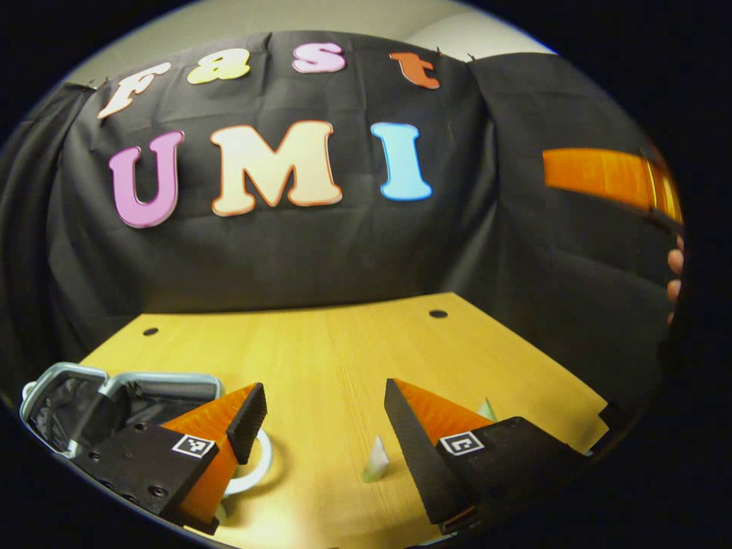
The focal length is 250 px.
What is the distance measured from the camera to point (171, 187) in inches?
18.13

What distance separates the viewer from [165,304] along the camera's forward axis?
594mm

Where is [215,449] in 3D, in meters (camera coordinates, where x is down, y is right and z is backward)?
(0.073, -0.051, -0.053)

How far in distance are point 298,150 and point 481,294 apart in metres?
0.763

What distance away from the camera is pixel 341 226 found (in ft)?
2.104

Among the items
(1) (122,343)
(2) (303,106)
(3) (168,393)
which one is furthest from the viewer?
(2) (303,106)

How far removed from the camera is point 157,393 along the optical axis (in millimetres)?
235

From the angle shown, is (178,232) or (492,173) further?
(492,173)

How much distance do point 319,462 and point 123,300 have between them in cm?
87.6

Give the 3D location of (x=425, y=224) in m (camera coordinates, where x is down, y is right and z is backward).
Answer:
(-0.165, 0.177, -0.691)

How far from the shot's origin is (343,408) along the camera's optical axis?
32.4 cm

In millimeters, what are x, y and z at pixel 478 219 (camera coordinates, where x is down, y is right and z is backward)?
(-202, 378, -732)

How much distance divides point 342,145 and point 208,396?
0.720m

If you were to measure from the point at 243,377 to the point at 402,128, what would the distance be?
0.827m

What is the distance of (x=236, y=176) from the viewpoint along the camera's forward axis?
52.2 cm

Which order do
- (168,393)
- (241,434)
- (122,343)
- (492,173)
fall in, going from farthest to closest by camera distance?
1. (492,173)
2. (122,343)
3. (168,393)
4. (241,434)

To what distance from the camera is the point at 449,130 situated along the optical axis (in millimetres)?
615

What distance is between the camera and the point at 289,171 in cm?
56.5

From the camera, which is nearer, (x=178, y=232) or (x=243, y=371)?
(x=243, y=371)

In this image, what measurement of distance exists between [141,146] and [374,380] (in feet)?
3.101

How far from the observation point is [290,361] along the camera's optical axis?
438 mm

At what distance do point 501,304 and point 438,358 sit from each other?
41.1 centimetres

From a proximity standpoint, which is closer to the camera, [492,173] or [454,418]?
[454,418]
